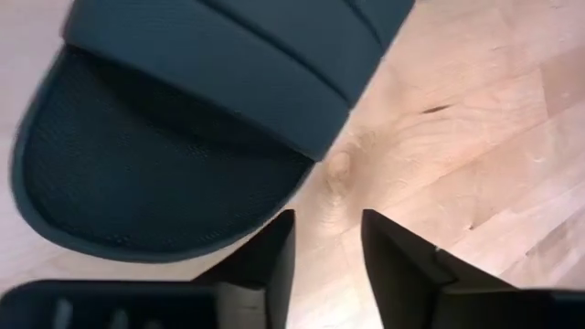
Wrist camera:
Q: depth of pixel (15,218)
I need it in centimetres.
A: 10.5
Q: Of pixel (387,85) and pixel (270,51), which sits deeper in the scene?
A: pixel (387,85)
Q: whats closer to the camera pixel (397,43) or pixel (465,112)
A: pixel (397,43)
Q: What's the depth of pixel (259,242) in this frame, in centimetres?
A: 7.4
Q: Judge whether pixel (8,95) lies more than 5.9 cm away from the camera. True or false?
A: true
